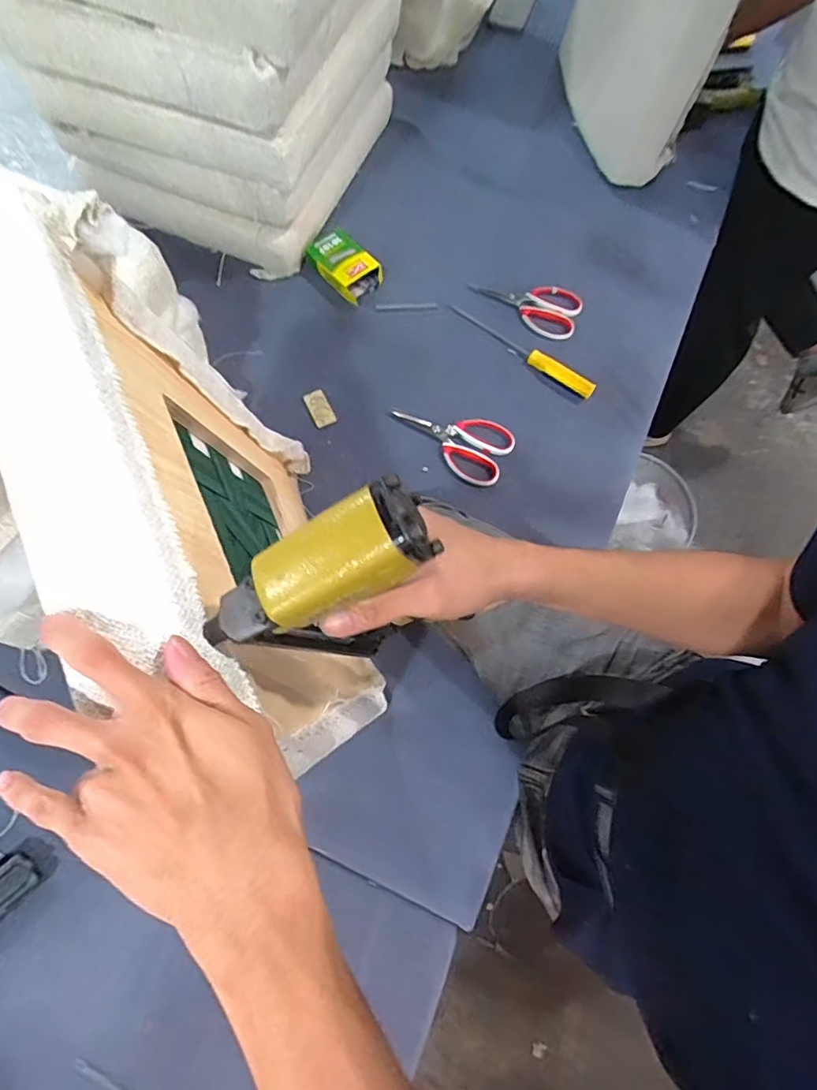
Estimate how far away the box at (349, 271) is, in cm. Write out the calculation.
Opposite edges: (318, 237), (372, 292)
True span across the view ≈ 12.8 cm
Apparent span = √((372 - 318)² + (292 - 237)²) = 77 px
Focal length ≈ 540 px
Distance from the camera = focal length × true span / apparent span = 540 × 12.8 / 77 = 89.8 cm
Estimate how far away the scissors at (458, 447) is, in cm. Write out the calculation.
Opposite edges: (388, 414), (500, 469)
True span across the view ≈ 18.9 cm
Apparent span = √((500 - 388)² + (469 - 414)²) = 125 px
Distance from the camera = focal length × true span / apparent span = 540 × 18.9 / 125 = 81.6 cm
